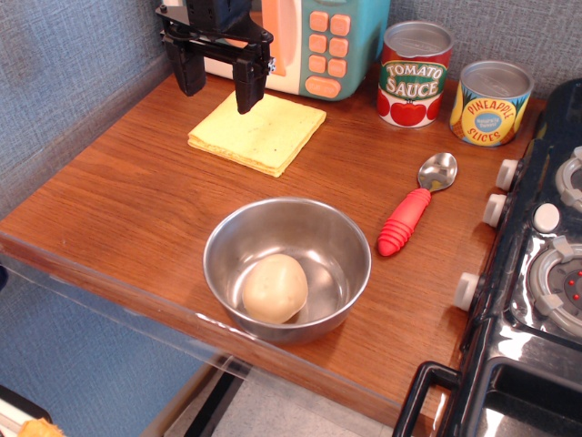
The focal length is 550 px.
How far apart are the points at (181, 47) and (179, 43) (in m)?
0.004
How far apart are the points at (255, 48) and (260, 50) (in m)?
0.004
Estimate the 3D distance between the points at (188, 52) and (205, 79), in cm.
3.9
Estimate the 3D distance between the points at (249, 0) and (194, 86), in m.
0.086
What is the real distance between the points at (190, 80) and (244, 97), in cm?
5.9
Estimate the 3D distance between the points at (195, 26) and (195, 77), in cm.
5.9
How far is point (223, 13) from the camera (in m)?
0.395
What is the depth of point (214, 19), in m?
0.392
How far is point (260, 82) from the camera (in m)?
0.439
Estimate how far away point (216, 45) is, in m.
0.424
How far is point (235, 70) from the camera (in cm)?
41.0
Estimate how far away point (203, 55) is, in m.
0.431
